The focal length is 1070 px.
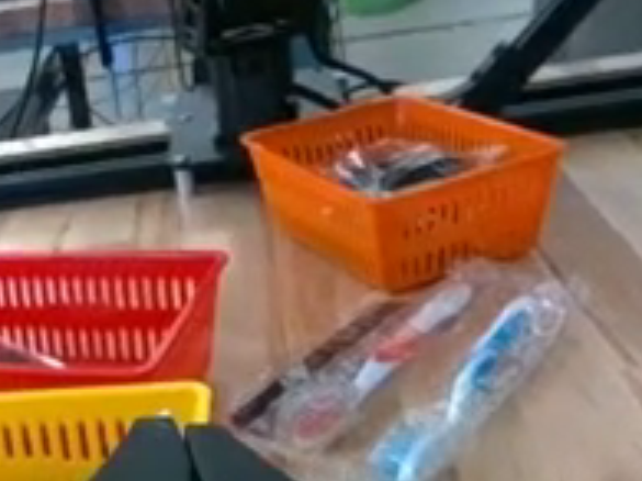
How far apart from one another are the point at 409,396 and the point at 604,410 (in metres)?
0.077

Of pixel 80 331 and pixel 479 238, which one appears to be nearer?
pixel 80 331

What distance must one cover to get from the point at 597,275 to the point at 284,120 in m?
0.253

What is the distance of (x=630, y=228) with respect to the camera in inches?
24.75

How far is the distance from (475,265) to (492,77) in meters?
0.238

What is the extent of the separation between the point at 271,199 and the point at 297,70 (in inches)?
5.75

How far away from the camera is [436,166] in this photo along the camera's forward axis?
634mm

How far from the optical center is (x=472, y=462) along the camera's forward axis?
0.433m

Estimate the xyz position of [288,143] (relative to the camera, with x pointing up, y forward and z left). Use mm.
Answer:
(60, 678, 23)

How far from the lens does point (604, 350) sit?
0.506m

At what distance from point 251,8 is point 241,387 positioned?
1.004 ft

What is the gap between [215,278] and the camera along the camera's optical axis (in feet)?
1.599

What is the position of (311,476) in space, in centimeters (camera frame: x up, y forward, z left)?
(-9.3, 42.4, 0.5)

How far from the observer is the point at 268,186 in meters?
0.664

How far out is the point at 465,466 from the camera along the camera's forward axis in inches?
16.99

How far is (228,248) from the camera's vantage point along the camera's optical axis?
66.5 centimetres

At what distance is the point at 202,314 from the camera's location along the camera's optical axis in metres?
0.477

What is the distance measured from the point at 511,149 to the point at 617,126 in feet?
0.639

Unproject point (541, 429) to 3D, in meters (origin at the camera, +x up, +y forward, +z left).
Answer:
(-0.076, 0.450, -0.085)
